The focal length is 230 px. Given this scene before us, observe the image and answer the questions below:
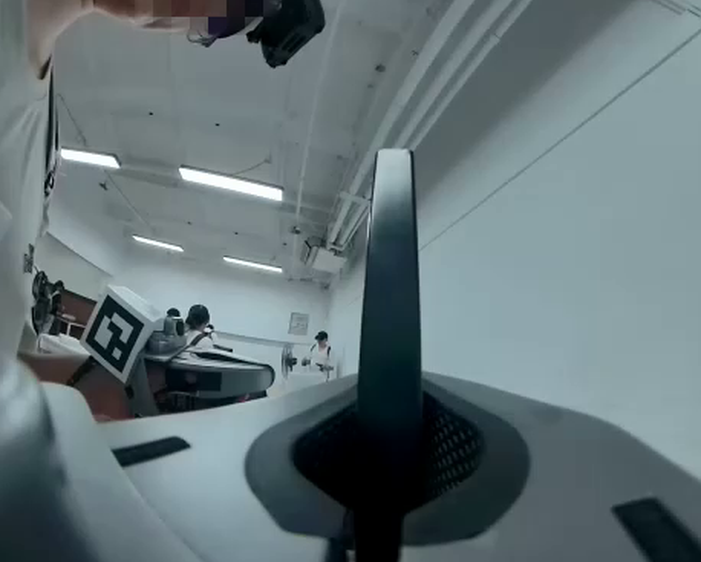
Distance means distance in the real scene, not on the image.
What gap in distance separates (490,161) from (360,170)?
3.582 feet

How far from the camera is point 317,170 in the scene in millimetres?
3162

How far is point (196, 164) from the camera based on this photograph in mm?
3175

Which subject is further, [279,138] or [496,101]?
[279,138]

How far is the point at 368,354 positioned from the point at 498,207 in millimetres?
1308

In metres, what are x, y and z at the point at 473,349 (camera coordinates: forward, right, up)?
(1.100, 0.640, -0.380)

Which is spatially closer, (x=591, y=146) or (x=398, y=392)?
(x=398, y=392)

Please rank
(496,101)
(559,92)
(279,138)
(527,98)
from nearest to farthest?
(559,92), (527,98), (496,101), (279,138)

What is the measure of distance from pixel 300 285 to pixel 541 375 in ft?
20.369

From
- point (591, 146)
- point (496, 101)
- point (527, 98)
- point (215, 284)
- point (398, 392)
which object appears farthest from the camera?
point (215, 284)

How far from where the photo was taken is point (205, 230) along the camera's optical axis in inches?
193.48

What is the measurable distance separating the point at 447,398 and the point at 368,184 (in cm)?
224.4

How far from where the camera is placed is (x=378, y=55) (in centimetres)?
167.2

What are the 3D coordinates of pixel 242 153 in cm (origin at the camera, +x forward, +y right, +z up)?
(295.1, -158.8, 174.9)

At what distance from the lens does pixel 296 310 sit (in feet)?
20.939

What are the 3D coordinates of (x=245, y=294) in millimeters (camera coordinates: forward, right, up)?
(6081, -2785, -384)

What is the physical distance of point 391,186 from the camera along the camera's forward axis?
0.097 m

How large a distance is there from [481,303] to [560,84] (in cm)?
122.7

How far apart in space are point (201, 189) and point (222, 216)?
781mm

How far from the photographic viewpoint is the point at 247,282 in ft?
20.193

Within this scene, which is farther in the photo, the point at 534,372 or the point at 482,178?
the point at 482,178

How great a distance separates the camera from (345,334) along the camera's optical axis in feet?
13.734

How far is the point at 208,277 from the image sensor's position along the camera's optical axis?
19.332ft
